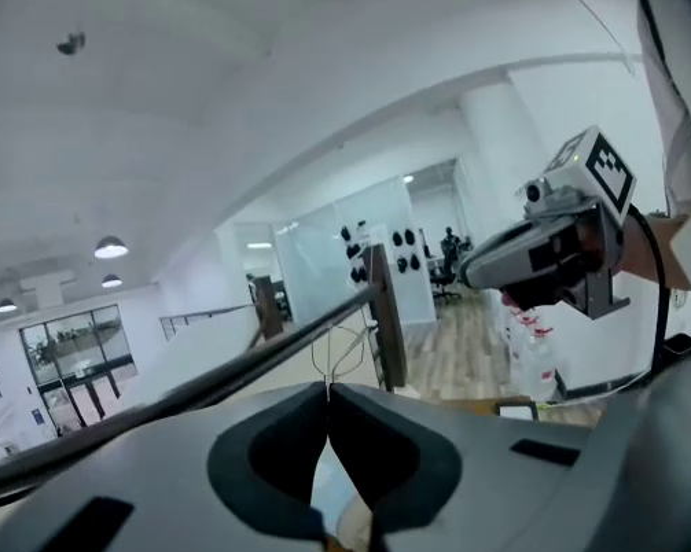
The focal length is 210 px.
### From where the camera is, is the surface at (411, 293) the more distant one compared to the surface at (298, 135)?
yep

### From where the camera is, is the surface at (161, 186) the more distant one compared to the surface at (327, 368)?
yep

### From where the camera is, is the surface at (414, 243) the more distant one compared to the surface at (279, 116)?
yep

### What is the direct line distance between the surface at (414, 243) and the surface at (298, 135)? (in feet) No need to be exact.
8

### Is the gap between the camera and the surface at (186, 153) smaller than 20 ft?
yep

### How far off is the surface at (186, 153) from the surface at (279, 116)? (in feet) No need to be exact.
7

### Find the real distance, not the image one, between the surface at (161, 186) and the surface at (411, 293). (in feet) No need to be exact.
16

